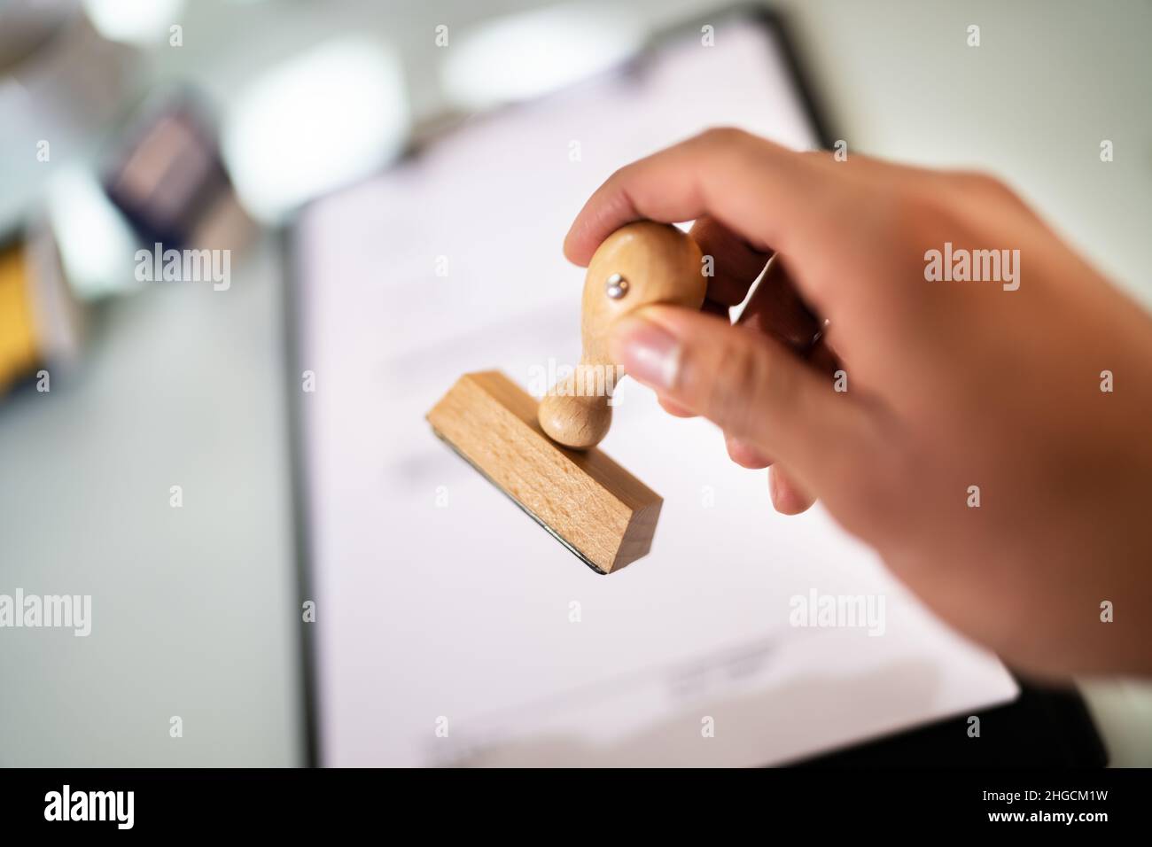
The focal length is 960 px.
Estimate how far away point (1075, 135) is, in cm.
34.7
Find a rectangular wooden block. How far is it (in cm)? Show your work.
Pixel: (548, 472)
Endpoints: (448, 392), (646, 551)
Size in pixels = √((646 − 448)² + (551 − 392)²) = 254 px
Real size ≈ 6.1 cm
Distance = focal length × real size ÷ size in pixels = 960 × 6.1 ÷ 254 = 23.1 cm
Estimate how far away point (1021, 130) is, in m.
0.353
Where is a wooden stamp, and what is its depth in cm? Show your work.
Pixel: (576, 408)
Endpoints: (538, 522), (649, 221)
Size in pixels = √((649 − 538)² + (522 − 221)²) = 321 px
Real size ≈ 7.6 cm
Distance = focal length × real size ÷ size in pixels = 960 × 7.6 ÷ 321 = 22.7 cm
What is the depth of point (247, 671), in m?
0.345
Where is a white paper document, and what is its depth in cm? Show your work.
Pixel: (479, 564)
Endpoints: (422, 156), (698, 761)
Size in pixels = √((698 − 422)² + (761 − 156)²) = 665 px
Real size ≈ 23.3 cm
Distance = focal length × real size ÷ size in pixels = 960 × 23.3 ÷ 665 = 33.6 cm
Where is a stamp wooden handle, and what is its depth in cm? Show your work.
Pixel: (603, 303)
Endpoints: (557, 441), (668, 227)
Size in pixels = √((668 − 557)² + (441 − 227)²) = 241 px
Real size ≈ 5.3 cm
Distance = focal length × real size ÷ size in pixels = 960 × 5.3 ÷ 241 = 21.1 cm
